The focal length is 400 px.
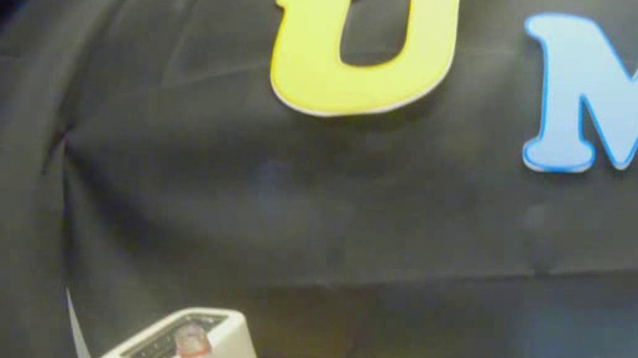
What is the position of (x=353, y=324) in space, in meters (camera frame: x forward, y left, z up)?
(0.611, -0.045, -0.265)

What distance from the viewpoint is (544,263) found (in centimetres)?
50.0

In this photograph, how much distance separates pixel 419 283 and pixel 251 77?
47.8cm

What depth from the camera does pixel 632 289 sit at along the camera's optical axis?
13.15 inches

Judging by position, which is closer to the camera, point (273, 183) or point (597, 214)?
point (597, 214)

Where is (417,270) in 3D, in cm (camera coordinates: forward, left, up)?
(56.6, -14.6, -15.7)

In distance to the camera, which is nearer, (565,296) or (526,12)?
(565,296)

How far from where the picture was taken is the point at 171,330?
458 millimetres

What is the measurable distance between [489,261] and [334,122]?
0.333 m

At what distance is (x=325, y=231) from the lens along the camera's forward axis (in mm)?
609

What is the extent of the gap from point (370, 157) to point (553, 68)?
1.049 feet

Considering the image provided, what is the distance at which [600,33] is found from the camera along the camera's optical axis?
505 mm

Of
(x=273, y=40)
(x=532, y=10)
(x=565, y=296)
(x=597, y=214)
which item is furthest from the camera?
(x=273, y=40)

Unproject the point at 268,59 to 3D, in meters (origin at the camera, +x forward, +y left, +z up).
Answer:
(0.656, 0.104, 0.228)

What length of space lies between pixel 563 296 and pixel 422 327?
0.574 ft

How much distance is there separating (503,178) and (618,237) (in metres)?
0.213

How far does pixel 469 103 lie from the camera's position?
1.787ft

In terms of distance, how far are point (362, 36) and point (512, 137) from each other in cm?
31.6

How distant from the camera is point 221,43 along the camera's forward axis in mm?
700

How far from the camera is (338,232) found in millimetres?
603

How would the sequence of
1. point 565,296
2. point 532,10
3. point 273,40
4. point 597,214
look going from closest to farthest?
point 565,296
point 597,214
point 532,10
point 273,40

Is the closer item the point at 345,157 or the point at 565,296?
the point at 565,296

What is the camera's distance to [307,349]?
0.648 meters
